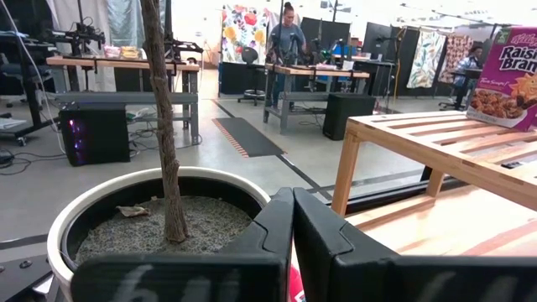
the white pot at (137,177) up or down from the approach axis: down
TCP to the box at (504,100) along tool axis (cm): 24
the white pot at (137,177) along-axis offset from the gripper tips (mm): 175
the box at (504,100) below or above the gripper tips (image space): above
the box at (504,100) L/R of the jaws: right
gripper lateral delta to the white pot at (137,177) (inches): left by 6
